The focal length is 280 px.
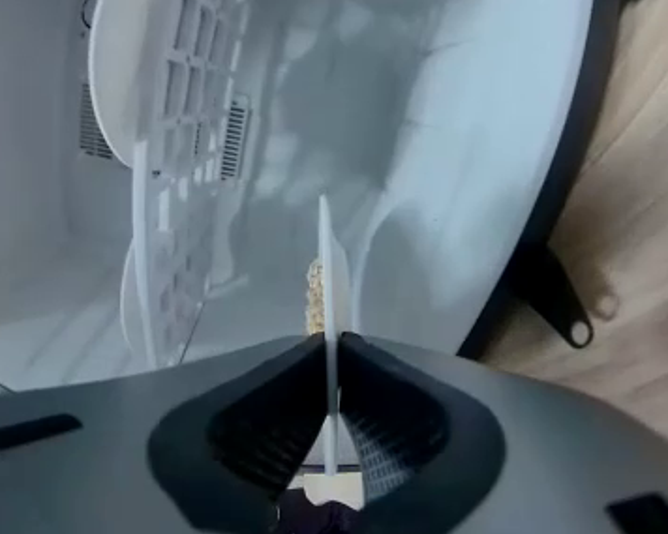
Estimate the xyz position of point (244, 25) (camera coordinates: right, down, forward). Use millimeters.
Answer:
(-86, -216, 191)

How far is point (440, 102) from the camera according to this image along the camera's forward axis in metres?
0.174

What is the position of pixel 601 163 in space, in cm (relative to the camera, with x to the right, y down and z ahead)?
(14.4, -4.6, 11.0)

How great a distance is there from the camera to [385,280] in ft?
0.793

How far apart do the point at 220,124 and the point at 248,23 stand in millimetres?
107

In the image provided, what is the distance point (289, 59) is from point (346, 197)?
0.162 m

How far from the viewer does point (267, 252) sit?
343mm

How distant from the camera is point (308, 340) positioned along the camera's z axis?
10.8 centimetres

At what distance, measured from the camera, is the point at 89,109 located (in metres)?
0.224

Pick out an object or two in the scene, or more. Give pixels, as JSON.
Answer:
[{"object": "plate", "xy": [325, 313]}]

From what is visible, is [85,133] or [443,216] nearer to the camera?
[443,216]

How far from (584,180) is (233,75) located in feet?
0.949

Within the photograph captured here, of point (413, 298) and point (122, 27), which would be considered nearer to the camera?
point (122, 27)

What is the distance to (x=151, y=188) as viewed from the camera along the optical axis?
0.129 m

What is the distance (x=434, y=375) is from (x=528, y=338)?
117mm

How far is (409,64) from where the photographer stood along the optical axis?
21.9 cm

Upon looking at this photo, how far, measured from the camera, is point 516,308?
6.25 inches

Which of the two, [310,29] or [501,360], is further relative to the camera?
[310,29]
